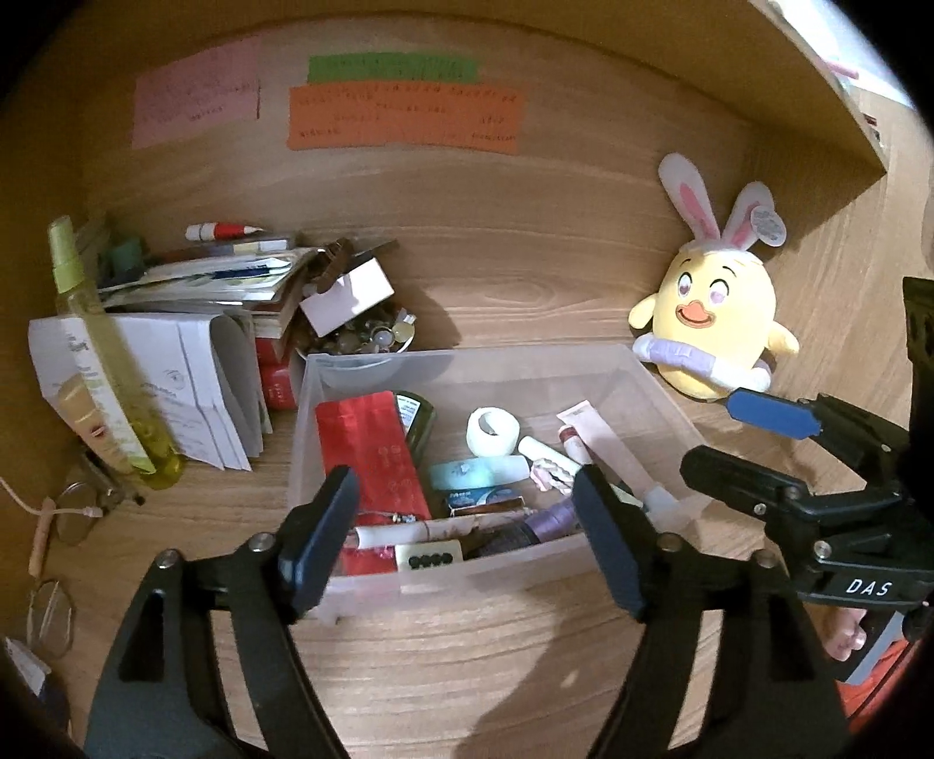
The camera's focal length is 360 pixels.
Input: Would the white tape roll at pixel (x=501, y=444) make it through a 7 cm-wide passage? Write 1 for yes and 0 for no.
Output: 1
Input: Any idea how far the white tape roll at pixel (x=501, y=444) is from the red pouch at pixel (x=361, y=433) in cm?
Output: 10.3 cm.
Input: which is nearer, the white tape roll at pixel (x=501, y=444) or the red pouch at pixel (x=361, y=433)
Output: The red pouch.
